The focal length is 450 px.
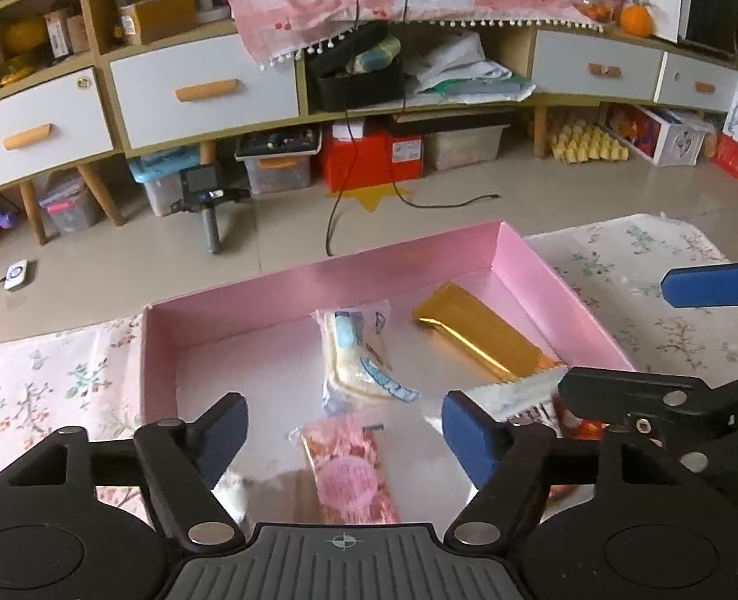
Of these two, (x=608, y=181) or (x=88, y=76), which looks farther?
(x=608, y=181)

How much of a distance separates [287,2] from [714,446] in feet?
3.00

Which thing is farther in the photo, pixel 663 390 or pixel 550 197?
pixel 550 197

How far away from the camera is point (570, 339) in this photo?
0.853ft

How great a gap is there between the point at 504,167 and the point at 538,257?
931 millimetres

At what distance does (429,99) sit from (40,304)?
0.94 m

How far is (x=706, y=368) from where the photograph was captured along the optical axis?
0.27 metres

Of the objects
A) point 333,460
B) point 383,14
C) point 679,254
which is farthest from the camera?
point 383,14

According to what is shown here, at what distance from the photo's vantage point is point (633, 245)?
0.37 meters

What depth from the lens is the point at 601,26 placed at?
86.3 cm

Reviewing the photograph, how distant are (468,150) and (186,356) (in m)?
0.97

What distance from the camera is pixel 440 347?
286 millimetres

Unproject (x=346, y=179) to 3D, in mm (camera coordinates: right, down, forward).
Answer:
(-49, -273, 1003)

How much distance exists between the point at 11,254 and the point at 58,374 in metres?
0.91

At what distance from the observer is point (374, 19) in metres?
0.77

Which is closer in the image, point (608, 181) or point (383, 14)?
point (383, 14)

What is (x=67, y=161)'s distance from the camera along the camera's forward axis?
75.2 centimetres

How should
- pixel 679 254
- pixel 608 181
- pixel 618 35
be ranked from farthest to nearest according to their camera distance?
pixel 608 181, pixel 618 35, pixel 679 254

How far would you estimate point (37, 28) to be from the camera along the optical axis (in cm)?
65.3

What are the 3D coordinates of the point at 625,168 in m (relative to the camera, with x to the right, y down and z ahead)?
(0.773, -0.387, 1.162)

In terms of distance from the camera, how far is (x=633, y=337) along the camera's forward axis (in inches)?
11.53

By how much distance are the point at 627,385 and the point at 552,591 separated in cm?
9.6

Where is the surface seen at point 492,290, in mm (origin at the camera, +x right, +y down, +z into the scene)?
(89, -7, 319)
